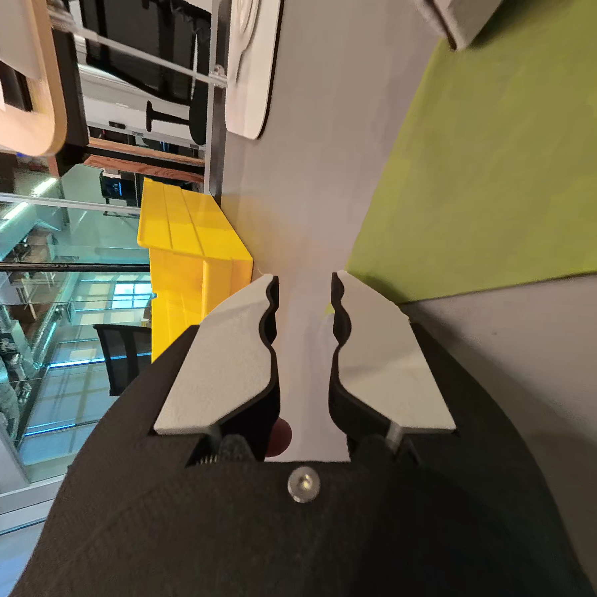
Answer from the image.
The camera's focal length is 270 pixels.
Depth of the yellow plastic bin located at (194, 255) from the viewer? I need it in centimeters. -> 24.0 centimeters.
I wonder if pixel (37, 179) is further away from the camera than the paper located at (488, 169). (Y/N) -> Y.
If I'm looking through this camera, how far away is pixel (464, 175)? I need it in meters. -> 0.085 meters.
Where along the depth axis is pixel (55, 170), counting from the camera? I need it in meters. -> 1.273 meters.
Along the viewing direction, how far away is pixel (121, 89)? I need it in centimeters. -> 319.3 centimeters.
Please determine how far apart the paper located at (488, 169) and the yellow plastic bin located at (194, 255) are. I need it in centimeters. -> 21.9 centimeters.
